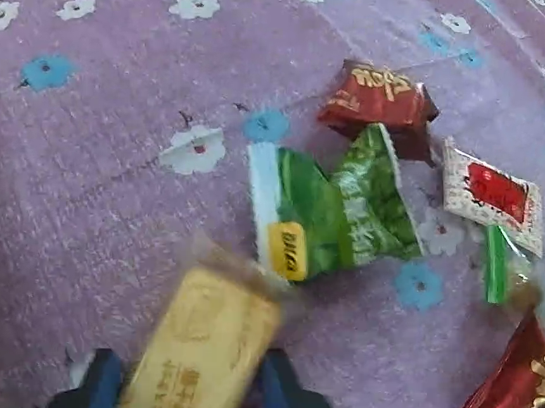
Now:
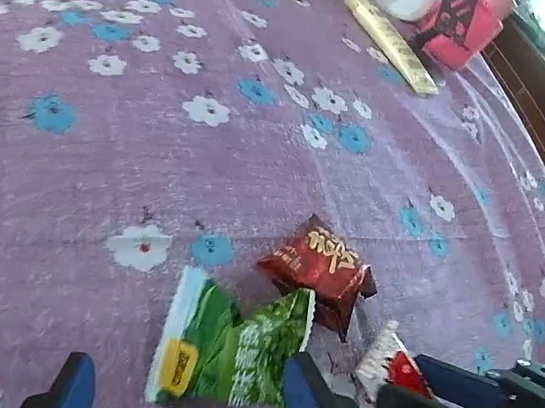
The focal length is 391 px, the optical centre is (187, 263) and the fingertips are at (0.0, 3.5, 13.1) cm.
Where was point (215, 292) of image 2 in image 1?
[293, 157]
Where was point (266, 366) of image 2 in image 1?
[373, 214]
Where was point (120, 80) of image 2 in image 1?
[97, 15]
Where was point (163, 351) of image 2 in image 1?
[264, 241]
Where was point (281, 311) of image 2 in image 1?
[364, 153]
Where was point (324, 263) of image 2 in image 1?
[380, 94]
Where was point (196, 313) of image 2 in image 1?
[283, 187]
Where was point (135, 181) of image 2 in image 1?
[160, 92]
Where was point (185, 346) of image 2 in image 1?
[286, 226]
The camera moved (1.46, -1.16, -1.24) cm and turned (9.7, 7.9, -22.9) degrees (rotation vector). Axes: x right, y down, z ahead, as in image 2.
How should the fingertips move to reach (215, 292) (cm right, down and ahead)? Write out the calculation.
Match in image 1: (293, 157)
Lens distortion: too large to triangulate
Depth ≈ 14.0 cm
Right of the camera = (x - centre x) × depth / focal length = (215 - 187) × 14.0 / 391 = 1.0 cm
Down from the camera = (y - centre y) × depth / focal length = (292 - 263) × 14.0 / 391 = 1.0 cm
Offset = (right, down, depth) - fingertips = (1.0, 1.0, 14.0) - (0.0, 3.5, 13.1) = (1.0, -2.5, 0.9) cm
Would the fingertips close on that exact spot? no
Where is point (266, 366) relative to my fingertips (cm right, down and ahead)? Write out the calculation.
Match in image 1: (373, 214)
Lens distortion: too large to triangulate
Depth ≈ 13.3 cm
Right of the camera ≈ 2.8 cm
Down from the camera ≈ 3.7 cm
Offset = (right, down, depth) - fingertips = (2.8, 3.7, 13.3) - (0.0, 3.5, 13.1) = (2.8, 0.2, 0.2) cm
Would the fingertips close on that exact spot? maybe
